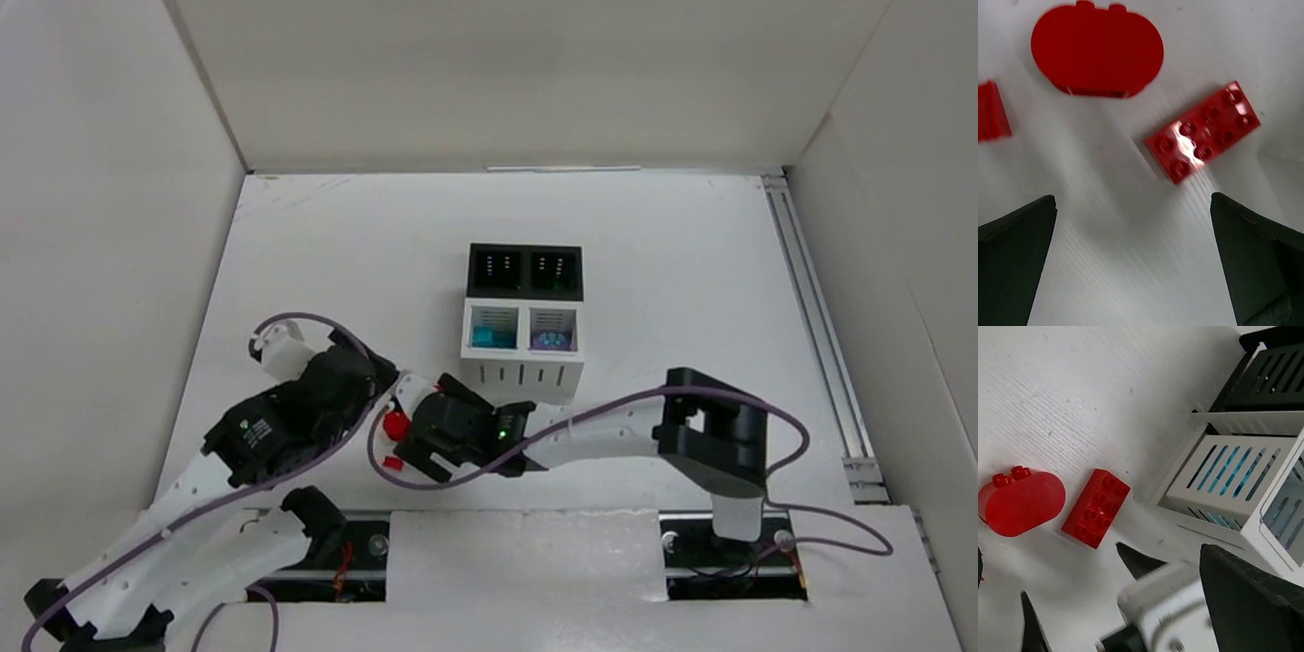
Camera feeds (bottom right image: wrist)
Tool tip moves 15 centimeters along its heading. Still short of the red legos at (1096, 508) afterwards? no
